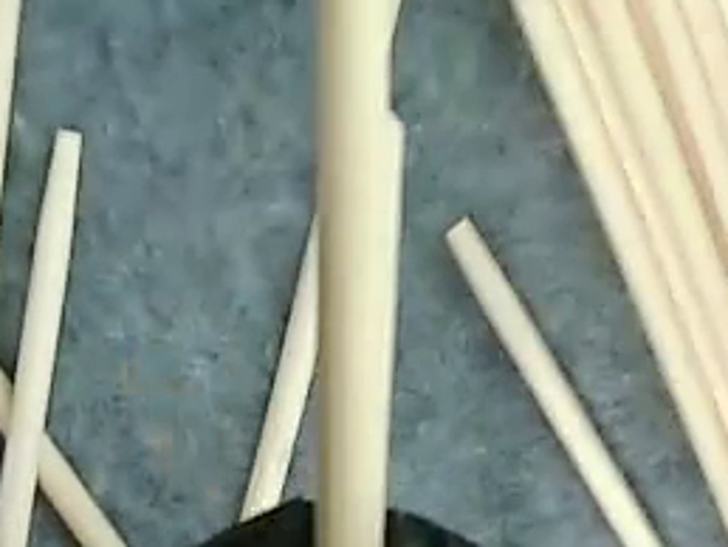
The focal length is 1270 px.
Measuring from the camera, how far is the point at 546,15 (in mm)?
200

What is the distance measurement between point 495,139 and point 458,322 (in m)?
0.031

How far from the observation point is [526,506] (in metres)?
0.218

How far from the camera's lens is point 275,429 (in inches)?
8.37

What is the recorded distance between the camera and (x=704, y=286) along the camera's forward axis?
0.207 metres

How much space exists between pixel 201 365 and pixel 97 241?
26mm

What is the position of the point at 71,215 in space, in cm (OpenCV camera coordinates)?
(-4.6, -0.9, 20.6)

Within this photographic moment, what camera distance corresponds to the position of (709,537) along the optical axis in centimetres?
21.9

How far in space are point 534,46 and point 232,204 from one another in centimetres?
5.5

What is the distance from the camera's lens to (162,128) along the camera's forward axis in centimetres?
20.6

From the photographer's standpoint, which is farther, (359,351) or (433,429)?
(433,429)

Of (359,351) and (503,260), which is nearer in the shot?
(359,351)

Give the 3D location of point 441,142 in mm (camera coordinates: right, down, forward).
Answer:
(13, -21, 206)

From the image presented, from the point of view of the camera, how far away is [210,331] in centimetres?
21.2

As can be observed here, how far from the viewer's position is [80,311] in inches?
8.32

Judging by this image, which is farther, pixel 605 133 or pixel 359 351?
pixel 605 133

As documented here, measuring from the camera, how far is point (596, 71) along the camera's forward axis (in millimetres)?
203

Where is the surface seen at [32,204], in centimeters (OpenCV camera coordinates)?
(-5.3, -1.1, 20.8)

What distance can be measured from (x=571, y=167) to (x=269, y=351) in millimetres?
58
